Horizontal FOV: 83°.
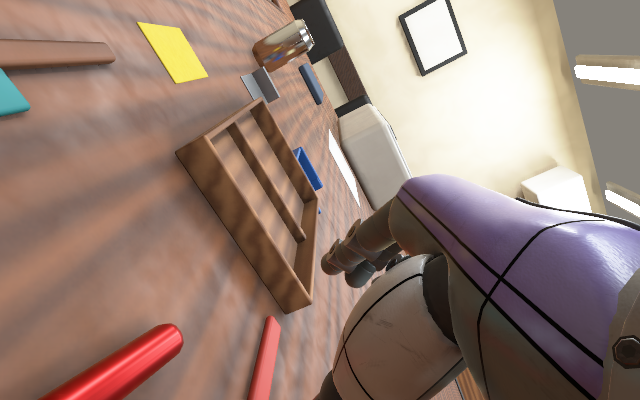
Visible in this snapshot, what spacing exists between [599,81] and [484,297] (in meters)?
4.141

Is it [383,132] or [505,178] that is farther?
[505,178]

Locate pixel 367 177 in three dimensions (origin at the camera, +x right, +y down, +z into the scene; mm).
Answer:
(223, -106, 1712)

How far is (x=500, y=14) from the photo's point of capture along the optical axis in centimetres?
347.6

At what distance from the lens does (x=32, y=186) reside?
16.3 cm

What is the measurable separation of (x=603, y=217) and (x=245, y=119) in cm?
45.7

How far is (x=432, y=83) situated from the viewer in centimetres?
372.8

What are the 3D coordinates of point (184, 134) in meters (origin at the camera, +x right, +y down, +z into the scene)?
(-0.119, -0.057, 0.319)

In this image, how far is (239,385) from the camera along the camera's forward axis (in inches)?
9.34

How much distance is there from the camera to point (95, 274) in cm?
17.3

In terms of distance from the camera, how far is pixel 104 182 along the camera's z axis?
20.5cm

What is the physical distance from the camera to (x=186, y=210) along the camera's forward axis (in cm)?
27.0

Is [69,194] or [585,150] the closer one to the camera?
[69,194]

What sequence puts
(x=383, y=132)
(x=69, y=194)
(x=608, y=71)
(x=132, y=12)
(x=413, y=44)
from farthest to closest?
(x=413, y=44) → (x=608, y=71) → (x=383, y=132) → (x=132, y=12) → (x=69, y=194)

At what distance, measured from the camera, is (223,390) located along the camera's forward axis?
0.725 ft

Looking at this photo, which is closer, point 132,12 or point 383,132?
point 132,12

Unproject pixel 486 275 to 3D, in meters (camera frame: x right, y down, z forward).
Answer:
(0.032, 0.014, 0.069)

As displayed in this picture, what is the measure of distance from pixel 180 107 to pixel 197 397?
9.61 inches

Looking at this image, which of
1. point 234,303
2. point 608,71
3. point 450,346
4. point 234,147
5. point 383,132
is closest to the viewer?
point 450,346

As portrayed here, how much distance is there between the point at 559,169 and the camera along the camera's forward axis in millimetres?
3909

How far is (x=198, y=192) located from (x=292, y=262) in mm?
156

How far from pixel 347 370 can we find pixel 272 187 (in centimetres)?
34.6

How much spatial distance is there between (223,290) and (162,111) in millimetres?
155
